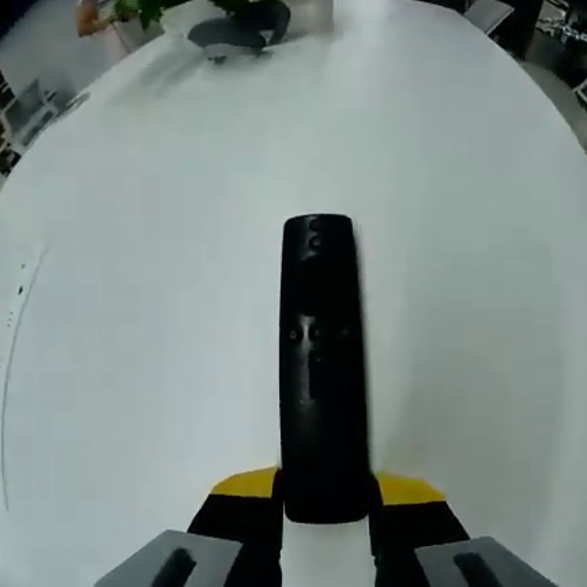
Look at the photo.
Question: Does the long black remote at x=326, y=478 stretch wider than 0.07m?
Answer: No.

